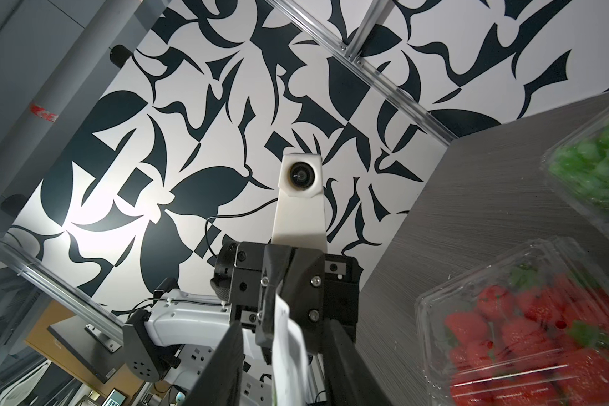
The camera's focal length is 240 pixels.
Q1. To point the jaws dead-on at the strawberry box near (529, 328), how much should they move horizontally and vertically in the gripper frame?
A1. Right by 10.1 in, down by 5.6 in.

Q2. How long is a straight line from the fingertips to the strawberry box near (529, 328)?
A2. 12.3 in.

